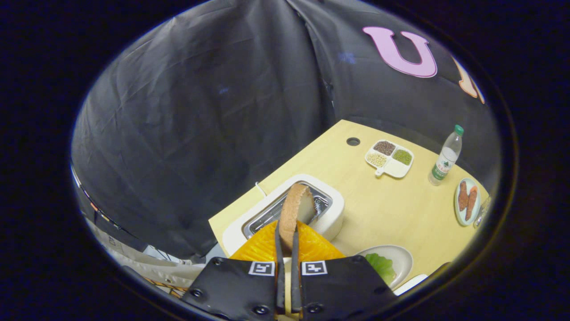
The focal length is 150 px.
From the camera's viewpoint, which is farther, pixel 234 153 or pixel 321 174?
pixel 234 153

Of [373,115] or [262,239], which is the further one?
[373,115]

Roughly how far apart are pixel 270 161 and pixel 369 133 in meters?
0.525

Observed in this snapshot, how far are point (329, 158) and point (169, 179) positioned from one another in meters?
0.728

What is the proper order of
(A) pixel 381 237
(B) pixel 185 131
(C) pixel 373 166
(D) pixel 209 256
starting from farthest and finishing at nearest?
(D) pixel 209 256, (B) pixel 185 131, (C) pixel 373 166, (A) pixel 381 237

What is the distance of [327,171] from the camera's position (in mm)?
455

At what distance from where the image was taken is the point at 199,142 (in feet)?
1.789

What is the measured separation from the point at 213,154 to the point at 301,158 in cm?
40.2

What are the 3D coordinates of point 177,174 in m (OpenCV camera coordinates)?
(-0.533, 0.048, 0.546)

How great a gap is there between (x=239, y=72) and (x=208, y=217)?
925mm

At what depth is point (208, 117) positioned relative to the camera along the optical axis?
51.5 cm

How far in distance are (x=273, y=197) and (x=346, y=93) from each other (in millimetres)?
675

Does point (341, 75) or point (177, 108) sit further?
point (341, 75)

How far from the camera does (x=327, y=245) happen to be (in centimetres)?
9.2

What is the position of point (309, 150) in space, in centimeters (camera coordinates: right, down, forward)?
(7.6, -6.8, 55.8)

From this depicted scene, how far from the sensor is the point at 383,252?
209mm

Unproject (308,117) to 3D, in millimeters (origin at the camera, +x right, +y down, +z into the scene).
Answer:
(103, -299, 745)

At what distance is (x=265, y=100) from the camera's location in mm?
620

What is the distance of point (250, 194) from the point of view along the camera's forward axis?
0.463 m

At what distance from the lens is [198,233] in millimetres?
769

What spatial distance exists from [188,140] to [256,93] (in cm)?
38.9

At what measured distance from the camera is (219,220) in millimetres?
411

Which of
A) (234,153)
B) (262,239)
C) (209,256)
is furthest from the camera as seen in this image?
(209,256)
